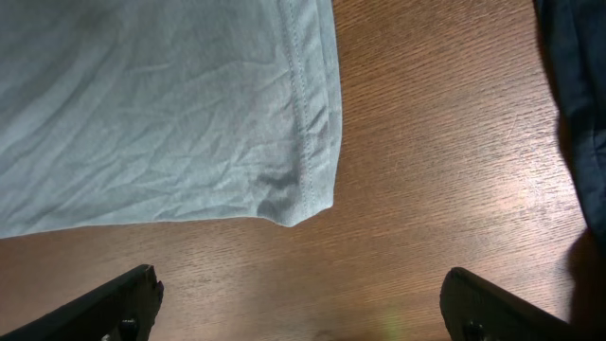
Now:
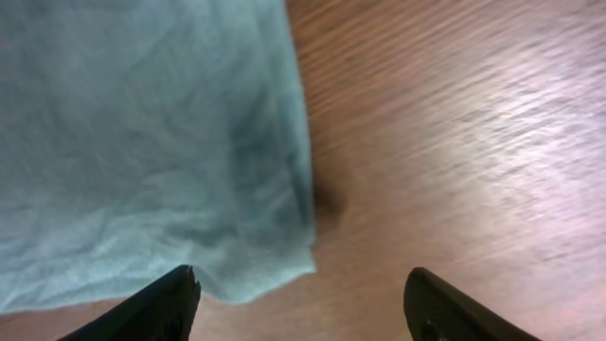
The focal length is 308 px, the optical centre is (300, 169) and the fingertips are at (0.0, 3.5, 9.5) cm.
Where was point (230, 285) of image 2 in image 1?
[286, 214]
